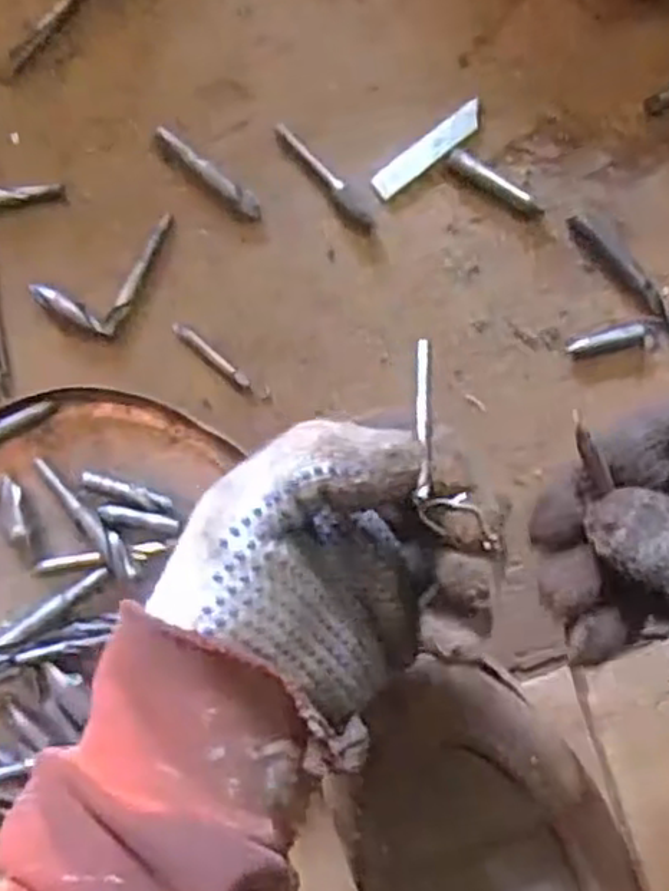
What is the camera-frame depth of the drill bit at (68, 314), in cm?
42.8
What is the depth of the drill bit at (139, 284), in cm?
43.3
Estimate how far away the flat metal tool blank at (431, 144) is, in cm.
42.7
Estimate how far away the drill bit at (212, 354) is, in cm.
43.5
